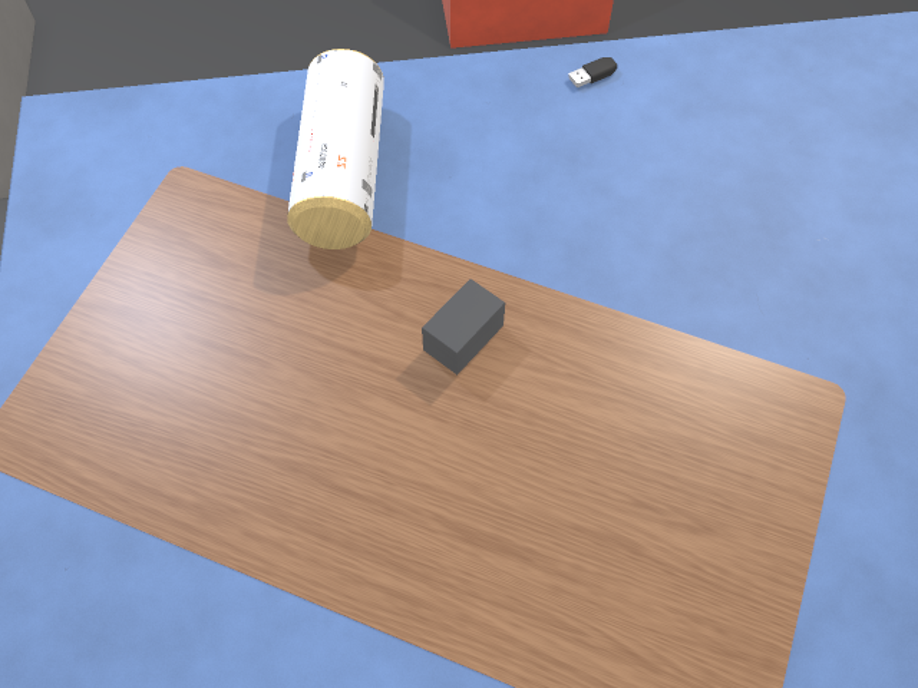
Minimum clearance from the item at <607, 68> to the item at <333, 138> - 137 mm
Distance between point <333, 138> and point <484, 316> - 151 mm
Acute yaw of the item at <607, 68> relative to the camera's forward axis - 61 deg
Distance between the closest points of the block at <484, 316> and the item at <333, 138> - 74 mm
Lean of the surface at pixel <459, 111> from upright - 90 deg
